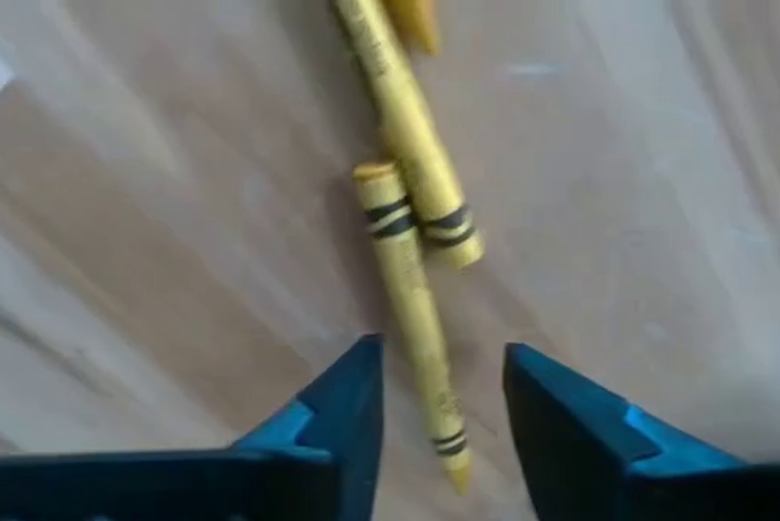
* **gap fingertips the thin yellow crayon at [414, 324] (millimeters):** 12
